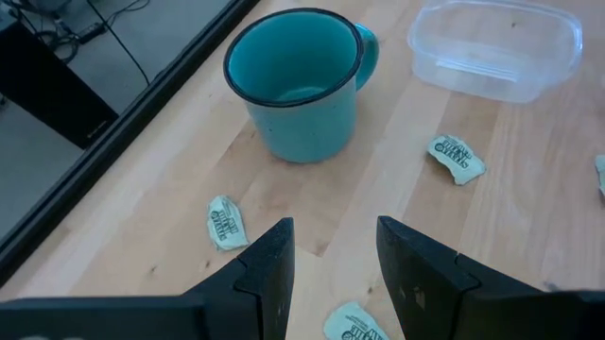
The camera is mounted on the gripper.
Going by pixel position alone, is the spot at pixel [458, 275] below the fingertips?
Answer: yes
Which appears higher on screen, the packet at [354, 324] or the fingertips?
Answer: the fingertips
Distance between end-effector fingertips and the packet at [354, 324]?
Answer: roughly 0.150 meters
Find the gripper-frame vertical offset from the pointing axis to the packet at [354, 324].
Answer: 0.126 meters down
